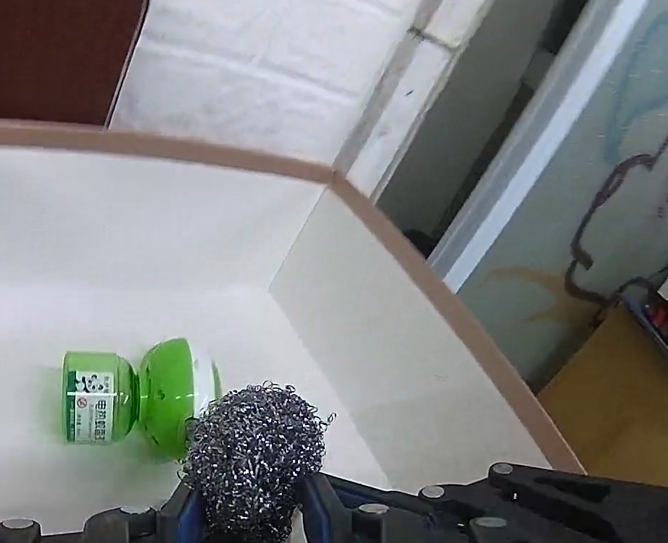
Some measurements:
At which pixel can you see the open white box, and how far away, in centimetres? (118, 244), 31.4 centimetres
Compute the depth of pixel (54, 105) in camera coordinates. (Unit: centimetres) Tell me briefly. Roughly 24.8 centimetres from the viewpoint.
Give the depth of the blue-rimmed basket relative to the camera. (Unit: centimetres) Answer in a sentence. This image doesn't seem to have a blue-rimmed basket in it.
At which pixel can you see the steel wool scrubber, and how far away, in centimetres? (255, 460), 13.2 centimetres
